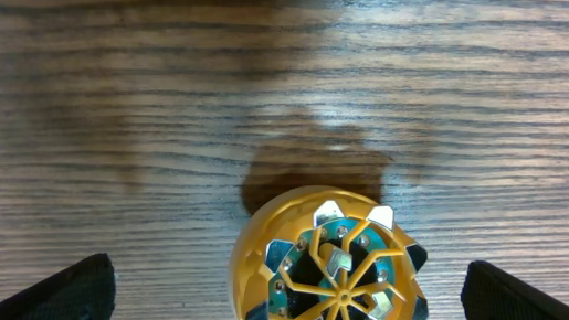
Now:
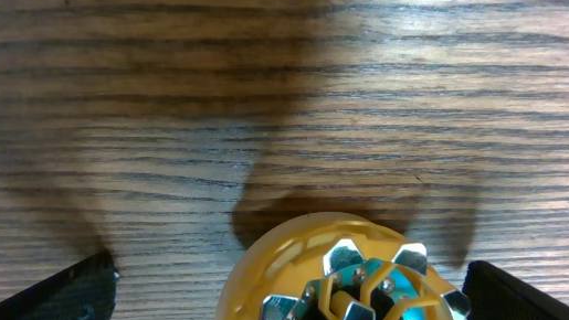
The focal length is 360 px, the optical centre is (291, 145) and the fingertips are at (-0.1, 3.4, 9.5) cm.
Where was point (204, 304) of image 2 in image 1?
[216, 264]
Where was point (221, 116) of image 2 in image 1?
[235, 107]
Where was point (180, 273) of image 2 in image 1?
[198, 236]
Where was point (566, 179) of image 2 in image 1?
[510, 161]
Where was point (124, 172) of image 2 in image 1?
[156, 152]
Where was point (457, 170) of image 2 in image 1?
[423, 153]
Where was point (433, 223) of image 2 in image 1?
[405, 196]
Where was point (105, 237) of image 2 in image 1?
[138, 206]
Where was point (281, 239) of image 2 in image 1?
[280, 205]
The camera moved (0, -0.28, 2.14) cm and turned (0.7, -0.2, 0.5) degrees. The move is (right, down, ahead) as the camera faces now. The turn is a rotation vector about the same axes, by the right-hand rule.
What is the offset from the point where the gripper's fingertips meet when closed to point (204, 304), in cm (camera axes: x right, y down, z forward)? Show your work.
Match in image 1: (216, 264)
Lens distortion: small
With the camera's turn undone = (216, 264) rotated by (-0.7, 0.2, -0.5) degrees = (218, 269)
Shift in y = 269 - 304 = -35 px
Pixels from centre = 269 - 145 = 124 px
Depth = (focal length * move down - pixels from centre * move ahead) / shift = (360 * (-0.28) - 124 * 2.14) / (-35) = (-100.8 - 265.36) / (-35) = -366.16 / (-35) = 10.5 cm
Right of the camera = (x - centre x) * depth / focal length = (204 - 291) * 10.5 / 360 = -2.5 cm
Down from the camera = (y - centre y) * depth / focal length = (304 - 145) * 10.5 / 360 = 4.6 cm
From the fingertips = (right, down, depth) - fingertips = (-2.5, 4.6, 10.5) - (-0.1, 3.4, 9.5) = (-2.4, 1.2, 1.0) cm
Would closing now pinch that exact spot? maybe
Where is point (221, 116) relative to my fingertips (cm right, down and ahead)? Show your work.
Match in image 1: (235, 107)
Lens distortion: small
With the camera's turn undone = (235, 107) rotated by (-0.7, 0.2, -0.5) degrees = (236, 112)
Shift in x = 236 - 221 = 15 px
Pixels from centre = 236 - 291 = -55 px
Depth = (focal length * move right - pixels from centre * move ahead) / shift = (360 * 0 - (-55) * 2.14) / 15 = (0 - (-117.7)) / 15 = 117.7 / 15 = 7.8 cm
Right of the camera = (x - centre x) * depth / focal length = (221 - 291) * 7.8 / 360 = -1.5 cm
Down from the camera = (y - centre y) * depth / focal length = (116 - 145) * 7.8 / 360 = -0.6 cm
From the fingertips = (right, down, depth) - fingertips = (-1.5, -0.6, 7.8) - (-0.1, 3.4, 9.5) = (-1.4, -4.0, -1.7) cm
Would closing now pinch that exact spot? no
